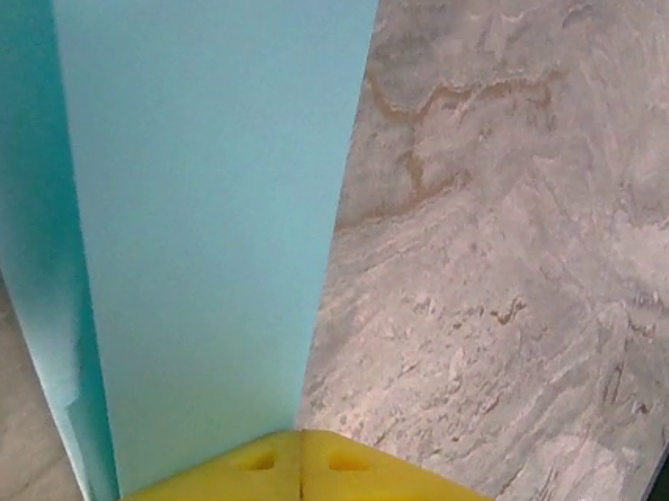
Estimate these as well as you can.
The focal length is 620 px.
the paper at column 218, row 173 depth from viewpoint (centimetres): 7.3
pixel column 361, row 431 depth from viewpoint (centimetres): 11.0
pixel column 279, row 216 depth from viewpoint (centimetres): 8.3
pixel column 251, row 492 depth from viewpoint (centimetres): 7.1
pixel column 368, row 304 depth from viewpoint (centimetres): 10.5
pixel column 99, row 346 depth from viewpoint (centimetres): 6.7
